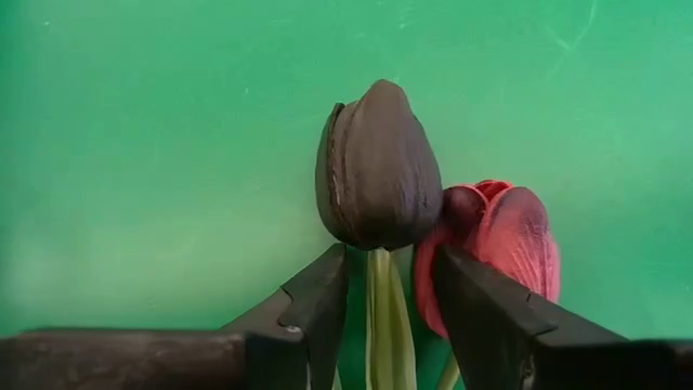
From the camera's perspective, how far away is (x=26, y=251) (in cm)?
10.7

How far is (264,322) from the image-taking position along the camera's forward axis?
0.060 meters

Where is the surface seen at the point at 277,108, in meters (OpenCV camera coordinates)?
(-0.023, -0.030, 0.115)

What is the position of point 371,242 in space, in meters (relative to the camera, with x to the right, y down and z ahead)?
(0.006, 0.011, 0.088)

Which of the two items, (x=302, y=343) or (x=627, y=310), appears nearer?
(x=302, y=343)

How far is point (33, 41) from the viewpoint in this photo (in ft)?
0.396

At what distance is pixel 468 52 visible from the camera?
11.7cm

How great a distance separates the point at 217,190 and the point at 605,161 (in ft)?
0.401

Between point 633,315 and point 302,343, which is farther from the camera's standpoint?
point 633,315

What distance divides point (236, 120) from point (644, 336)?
13.9cm

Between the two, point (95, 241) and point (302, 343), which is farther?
point (95, 241)

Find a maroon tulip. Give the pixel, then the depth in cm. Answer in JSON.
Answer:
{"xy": [378, 168], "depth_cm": 8.4}

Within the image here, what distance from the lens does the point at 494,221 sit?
0.091m

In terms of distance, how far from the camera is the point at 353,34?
11.9cm

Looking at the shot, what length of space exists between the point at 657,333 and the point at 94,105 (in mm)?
188

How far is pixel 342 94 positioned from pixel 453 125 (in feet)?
0.122

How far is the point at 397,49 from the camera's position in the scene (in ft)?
0.386

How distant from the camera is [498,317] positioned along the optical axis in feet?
0.211
